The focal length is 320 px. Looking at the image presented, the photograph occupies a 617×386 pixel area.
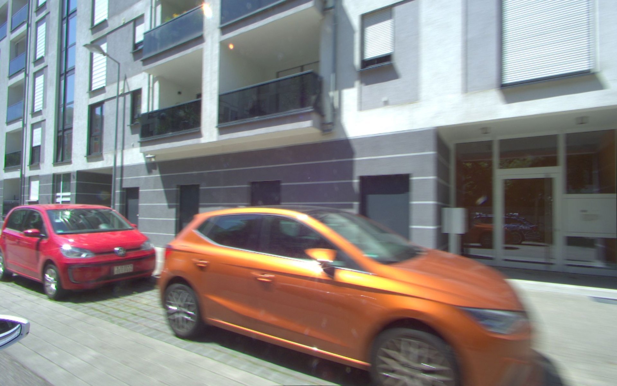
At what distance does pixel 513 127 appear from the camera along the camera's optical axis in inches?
285

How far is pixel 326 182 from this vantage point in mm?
7893

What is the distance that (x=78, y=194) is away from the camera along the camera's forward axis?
14.9 metres

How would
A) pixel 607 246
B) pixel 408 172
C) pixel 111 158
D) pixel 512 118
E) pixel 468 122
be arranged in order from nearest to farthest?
pixel 512 118 < pixel 468 122 < pixel 408 172 < pixel 607 246 < pixel 111 158

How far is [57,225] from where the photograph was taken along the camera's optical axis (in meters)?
6.24

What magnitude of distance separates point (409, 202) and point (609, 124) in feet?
15.4

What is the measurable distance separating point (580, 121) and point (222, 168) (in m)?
8.94

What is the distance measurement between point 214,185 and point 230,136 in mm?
1860

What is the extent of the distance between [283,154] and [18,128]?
20289 millimetres

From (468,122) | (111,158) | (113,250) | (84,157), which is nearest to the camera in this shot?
(113,250)

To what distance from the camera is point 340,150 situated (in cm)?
770

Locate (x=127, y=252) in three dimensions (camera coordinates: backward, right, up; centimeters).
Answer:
(-556, -320, -90)

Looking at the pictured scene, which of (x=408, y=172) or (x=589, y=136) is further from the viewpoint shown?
(x=589, y=136)

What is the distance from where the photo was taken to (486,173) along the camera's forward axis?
37.0 feet

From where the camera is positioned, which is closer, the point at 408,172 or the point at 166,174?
the point at 408,172

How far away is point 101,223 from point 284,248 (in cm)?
374

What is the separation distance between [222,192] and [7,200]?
18877 millimetres

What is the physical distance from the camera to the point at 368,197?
7399mm

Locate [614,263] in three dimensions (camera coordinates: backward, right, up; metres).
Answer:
(-7.36, 7.13, -1.45)

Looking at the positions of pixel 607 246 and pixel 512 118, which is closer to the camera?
pixel 512 118

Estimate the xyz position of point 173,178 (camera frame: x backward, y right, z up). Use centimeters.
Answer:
(-1109, -477, 69)

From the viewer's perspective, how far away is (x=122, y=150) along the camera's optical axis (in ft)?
42.3

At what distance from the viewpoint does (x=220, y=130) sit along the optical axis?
914cm
